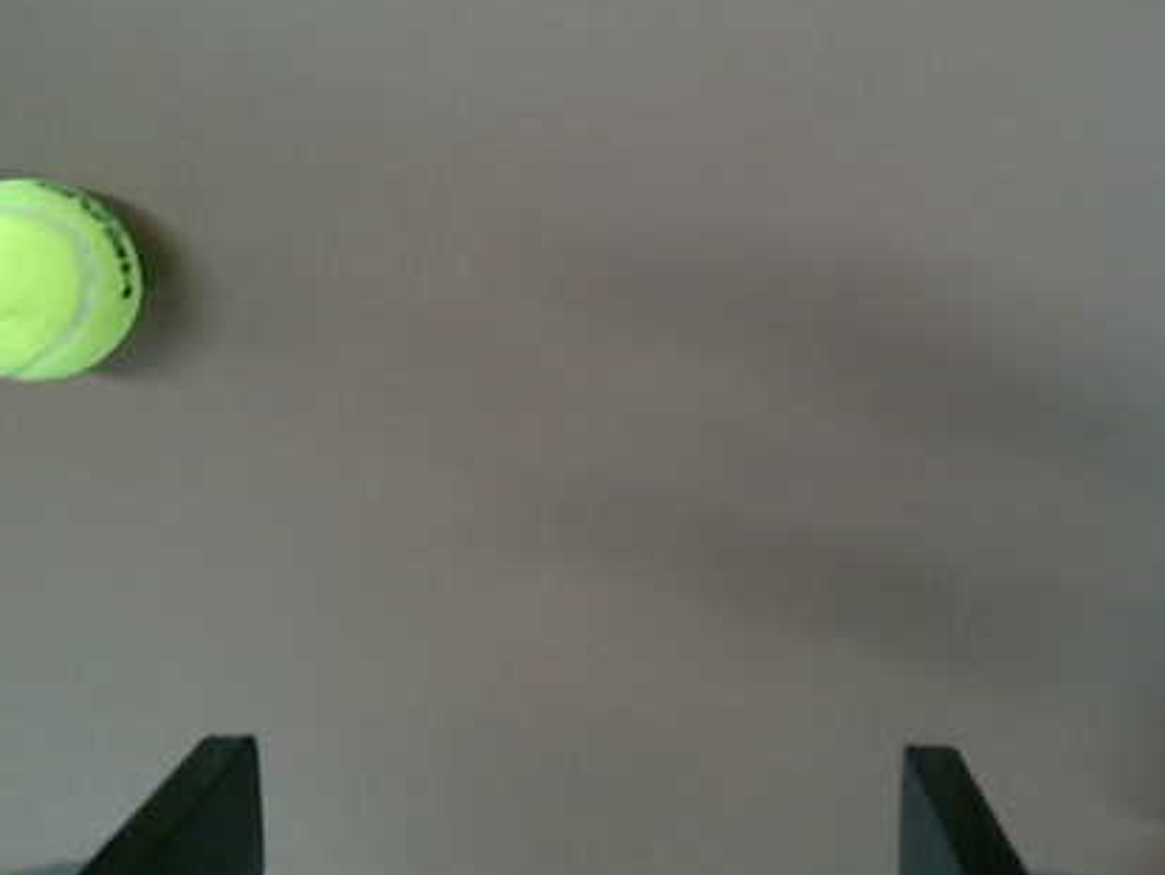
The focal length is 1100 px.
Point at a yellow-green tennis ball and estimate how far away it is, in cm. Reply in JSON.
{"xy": [23, 261], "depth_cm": 35.8}
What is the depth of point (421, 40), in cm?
37.6
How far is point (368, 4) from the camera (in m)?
0.372
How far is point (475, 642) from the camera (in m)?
0.451
